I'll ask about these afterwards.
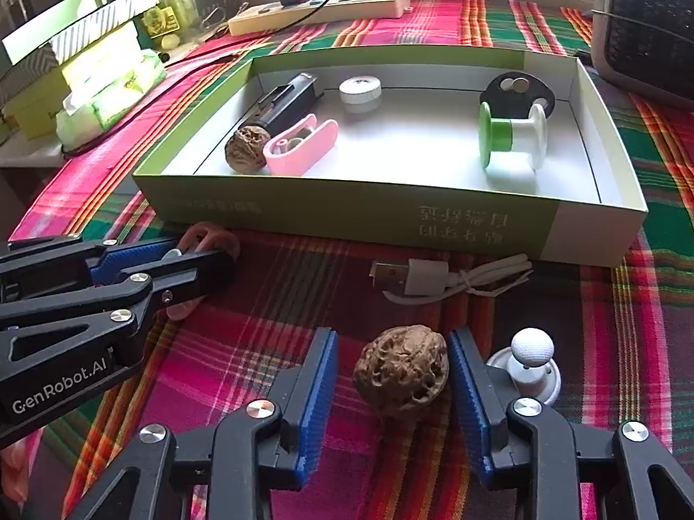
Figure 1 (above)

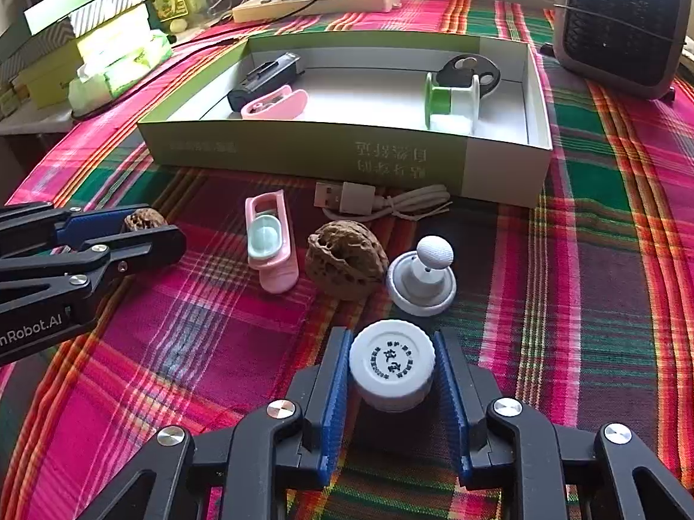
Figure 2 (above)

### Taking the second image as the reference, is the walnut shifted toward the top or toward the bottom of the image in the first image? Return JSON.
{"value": "toward the bottom"}

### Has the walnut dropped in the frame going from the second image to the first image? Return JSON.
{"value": "yes"}

